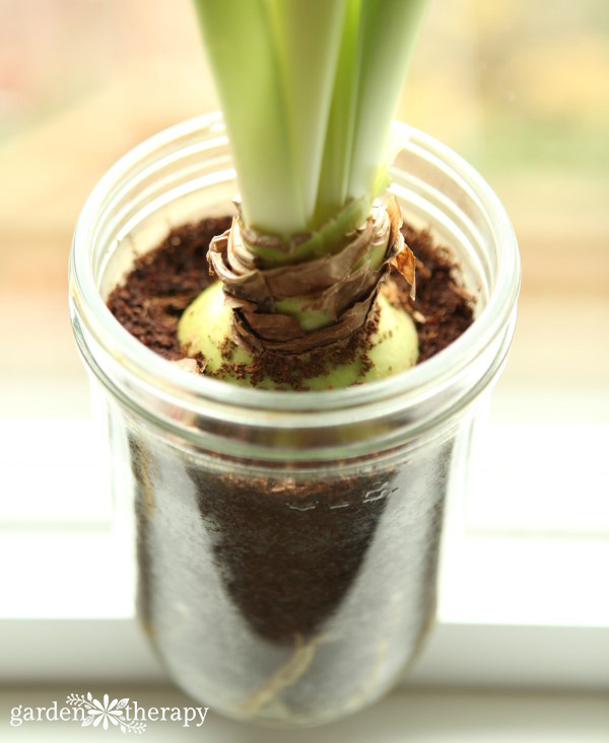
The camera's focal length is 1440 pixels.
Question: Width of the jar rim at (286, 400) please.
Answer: roughly 0.090m

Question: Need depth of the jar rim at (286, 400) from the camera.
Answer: roughly 0.285m

